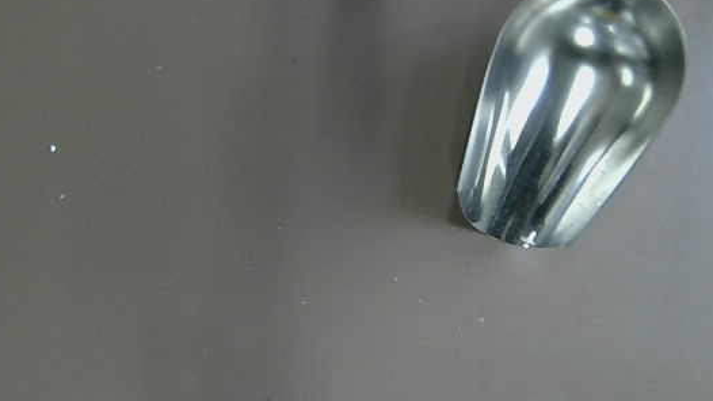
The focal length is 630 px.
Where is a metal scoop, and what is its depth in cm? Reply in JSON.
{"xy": [569, 109], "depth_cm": 33.6}
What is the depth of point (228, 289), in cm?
35.6
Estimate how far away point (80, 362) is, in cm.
35.3
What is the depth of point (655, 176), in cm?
36.0
